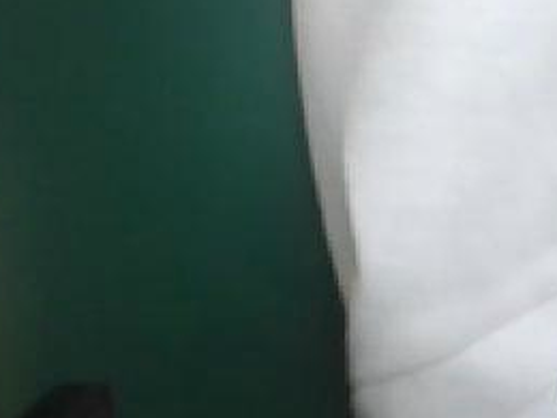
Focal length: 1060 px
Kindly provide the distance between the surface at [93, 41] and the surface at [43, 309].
3.9 cm
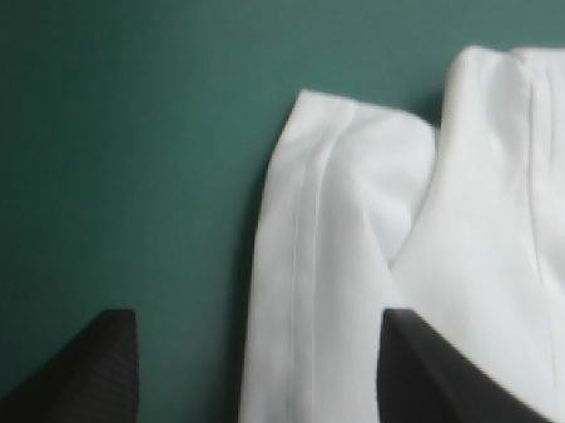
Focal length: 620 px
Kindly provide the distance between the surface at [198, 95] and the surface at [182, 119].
1.2 cm
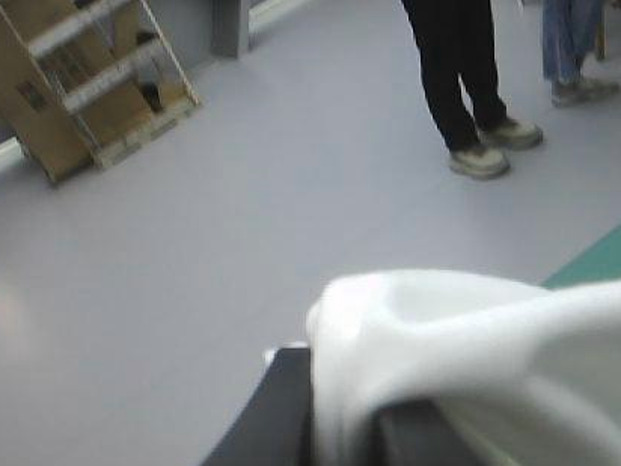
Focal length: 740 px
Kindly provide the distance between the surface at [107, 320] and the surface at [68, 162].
157.7 cm
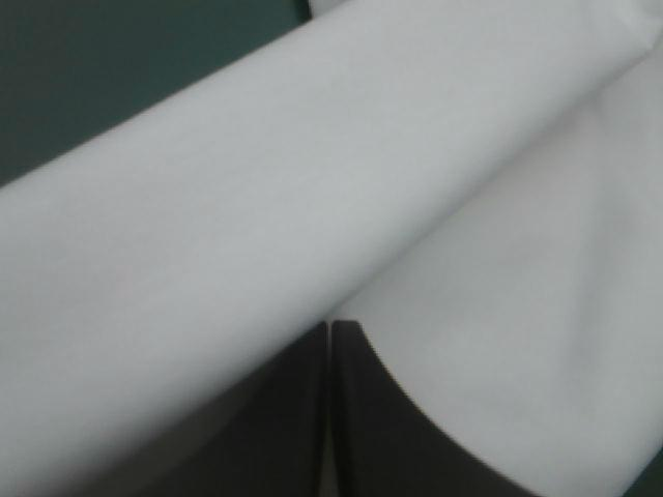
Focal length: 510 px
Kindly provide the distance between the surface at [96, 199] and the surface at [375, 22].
7.3 cm
